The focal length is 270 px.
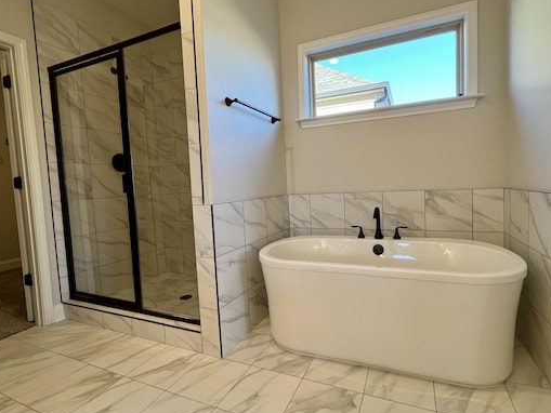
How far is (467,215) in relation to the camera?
6.02 feet

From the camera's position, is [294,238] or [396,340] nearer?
[396,340]

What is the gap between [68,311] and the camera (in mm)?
2291

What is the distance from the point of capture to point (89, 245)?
2.51 meters

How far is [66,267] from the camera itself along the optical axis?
2.32 meters

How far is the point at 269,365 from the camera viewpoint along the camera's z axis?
154 centimetres

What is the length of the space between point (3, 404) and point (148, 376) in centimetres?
61

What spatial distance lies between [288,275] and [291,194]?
1.02 metres

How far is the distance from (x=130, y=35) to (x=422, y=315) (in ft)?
11.4

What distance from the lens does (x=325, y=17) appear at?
85.5 inches

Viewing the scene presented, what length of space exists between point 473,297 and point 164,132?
3104mm

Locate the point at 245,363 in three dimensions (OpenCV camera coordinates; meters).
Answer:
(-0.16, 0.89, 1.57)

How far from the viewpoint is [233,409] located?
49.3 inches

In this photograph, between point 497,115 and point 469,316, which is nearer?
point 469,316

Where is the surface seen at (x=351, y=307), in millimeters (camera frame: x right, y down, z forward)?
(405, 529, 1413)

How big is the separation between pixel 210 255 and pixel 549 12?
6.69ft

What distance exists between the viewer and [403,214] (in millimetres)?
2025

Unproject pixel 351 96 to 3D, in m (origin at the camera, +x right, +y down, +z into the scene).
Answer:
(0.65, -0.93, 2.25)

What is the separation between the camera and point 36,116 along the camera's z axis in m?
2.14

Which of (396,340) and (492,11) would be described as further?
(492,11)

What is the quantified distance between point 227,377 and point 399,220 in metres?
1.55
